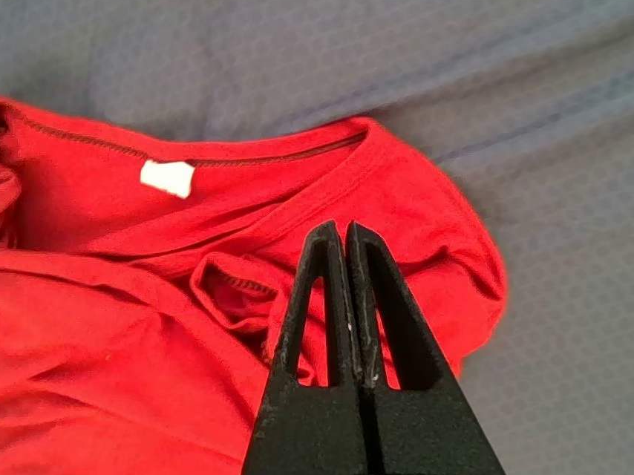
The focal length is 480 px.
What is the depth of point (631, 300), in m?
0.24
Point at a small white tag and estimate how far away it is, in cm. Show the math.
Location: (168, 177)
Opposite edges: (143, 165), (190, 182)
Size in pixels = √((190 − 143)² + (182 − 165)²) = 50 px
True size ≈ 2.5 cm
Depth = focal length × true size / size in pixels = 480 × 2.5 / 50 = 24.0 cm
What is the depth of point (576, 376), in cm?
24.7
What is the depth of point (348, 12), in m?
0.23
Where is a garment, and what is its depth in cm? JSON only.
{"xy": [59, 297], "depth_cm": 24.1}
